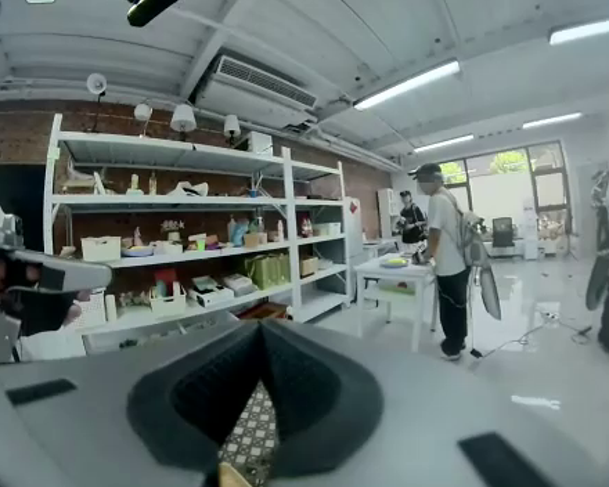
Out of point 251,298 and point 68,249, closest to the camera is point 68,249.
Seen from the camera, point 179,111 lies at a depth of 1.25 meters.
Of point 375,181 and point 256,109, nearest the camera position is point 256,109.
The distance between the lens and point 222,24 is 0.93 meters.
